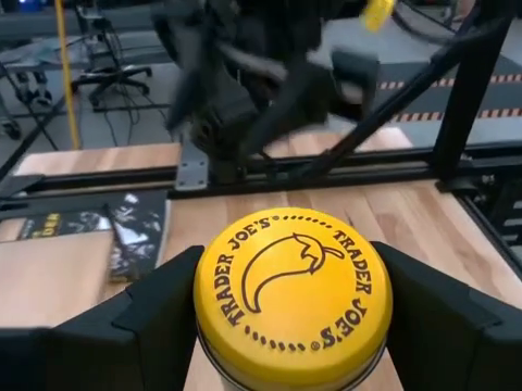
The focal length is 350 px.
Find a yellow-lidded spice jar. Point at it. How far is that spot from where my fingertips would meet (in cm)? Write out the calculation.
Where the fingertips would meet: at (290, 260), depth ≈ 11.0 cm
Yellow-lidded spice jar: at (293, 288), depth ≈ 8.1 cm
Forward = object depth − fingertip depth = 8.1 − 11.0 = -2.9 cm
Right of the fingertips ≈ -0.2 cm
Down from the fingertips ≈ 0.2 cm
Total distance = √(forward² + right² + down²) = √((-2.9)² + (-0.2)² + 0.2²) = 2.9 cm
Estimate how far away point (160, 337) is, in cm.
6.8
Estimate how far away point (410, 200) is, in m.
0.558
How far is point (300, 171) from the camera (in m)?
0.575
